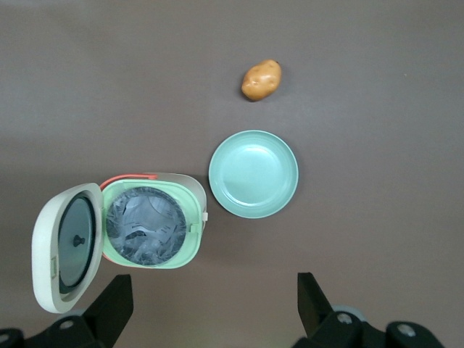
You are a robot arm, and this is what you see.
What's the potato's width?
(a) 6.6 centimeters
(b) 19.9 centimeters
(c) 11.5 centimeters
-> a
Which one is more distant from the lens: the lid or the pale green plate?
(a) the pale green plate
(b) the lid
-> a
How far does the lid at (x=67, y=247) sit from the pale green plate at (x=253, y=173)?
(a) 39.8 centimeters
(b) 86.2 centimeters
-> a
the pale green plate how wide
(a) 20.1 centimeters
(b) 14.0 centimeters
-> a
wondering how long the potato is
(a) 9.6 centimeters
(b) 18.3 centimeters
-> a
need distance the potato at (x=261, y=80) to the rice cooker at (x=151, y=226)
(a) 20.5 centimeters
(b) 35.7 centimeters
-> b
